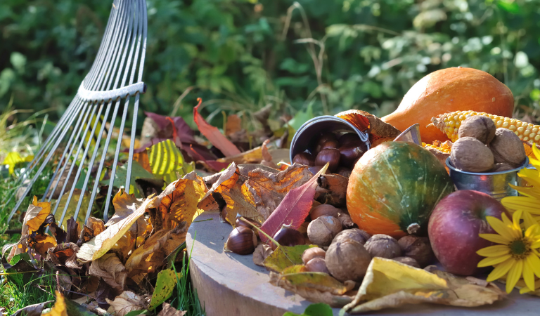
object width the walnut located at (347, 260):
3 centimeters.
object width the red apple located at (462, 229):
7 centimeters.
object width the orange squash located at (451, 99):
8 centimeters.
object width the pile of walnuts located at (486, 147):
7 centimeters.
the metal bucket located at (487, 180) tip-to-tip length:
6 centimeters.
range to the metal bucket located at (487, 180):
64 centimeters.
